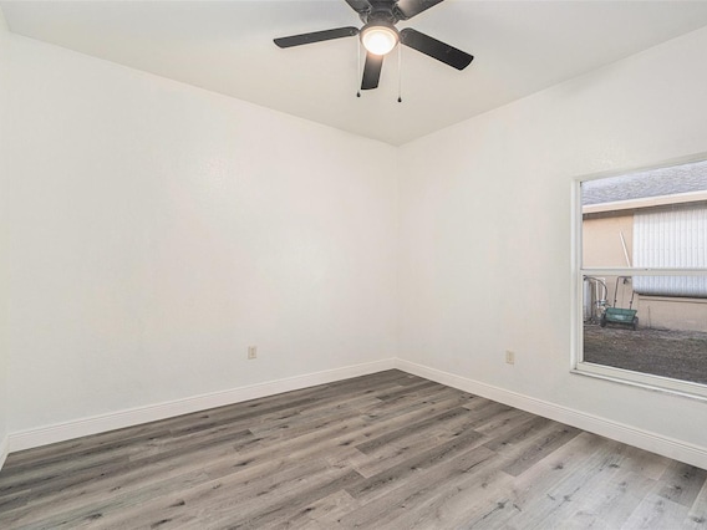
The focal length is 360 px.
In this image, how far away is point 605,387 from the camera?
2.60 m

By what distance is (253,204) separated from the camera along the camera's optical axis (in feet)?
11.3

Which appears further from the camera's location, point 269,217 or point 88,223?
point 269,217

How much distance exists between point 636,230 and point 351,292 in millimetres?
2670

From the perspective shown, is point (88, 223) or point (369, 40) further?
point (88, 223)

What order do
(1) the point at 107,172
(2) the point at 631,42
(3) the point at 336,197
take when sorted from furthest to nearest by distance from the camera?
1. (3) the point at 336,197
2. (1) the point at 107,172
3. (2) the point at 631,42

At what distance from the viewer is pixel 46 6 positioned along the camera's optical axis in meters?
2.23

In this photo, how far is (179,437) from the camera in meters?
2.67

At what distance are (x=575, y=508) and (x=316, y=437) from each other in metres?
1.63

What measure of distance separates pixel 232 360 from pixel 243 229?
1191 millimetres

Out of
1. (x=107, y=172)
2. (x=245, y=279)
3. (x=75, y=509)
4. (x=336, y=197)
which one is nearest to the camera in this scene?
(x=75, y=509)

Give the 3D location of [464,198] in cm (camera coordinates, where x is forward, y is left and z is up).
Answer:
(366, -115, 69)

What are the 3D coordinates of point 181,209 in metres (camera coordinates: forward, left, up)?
(3.07, 1.43, 0.46)

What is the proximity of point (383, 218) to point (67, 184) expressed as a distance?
297 centimetres

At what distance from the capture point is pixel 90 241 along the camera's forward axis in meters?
2.73

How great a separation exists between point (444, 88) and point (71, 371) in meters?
3.58

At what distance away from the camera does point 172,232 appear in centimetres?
303

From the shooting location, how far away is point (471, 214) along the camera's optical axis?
360cm

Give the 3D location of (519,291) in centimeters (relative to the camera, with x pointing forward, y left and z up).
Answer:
(318, -150, -24)

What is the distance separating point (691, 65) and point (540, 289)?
179 centimetres

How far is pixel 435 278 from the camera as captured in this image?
399cm

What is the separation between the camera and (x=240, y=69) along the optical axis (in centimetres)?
283

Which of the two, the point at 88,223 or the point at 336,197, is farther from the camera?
the point at 336,197
